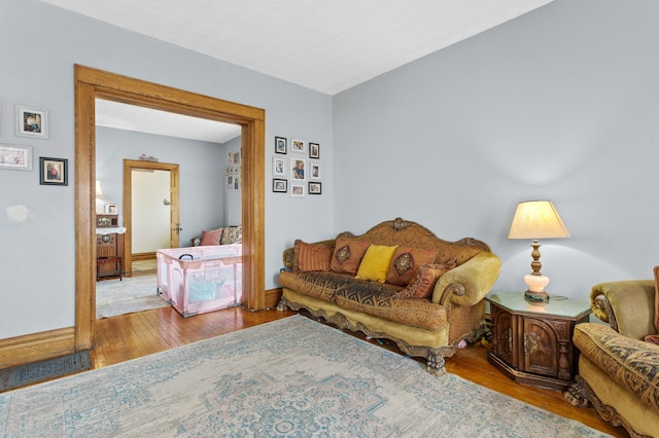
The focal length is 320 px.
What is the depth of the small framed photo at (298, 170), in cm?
437.1
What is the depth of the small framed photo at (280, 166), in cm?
416.8
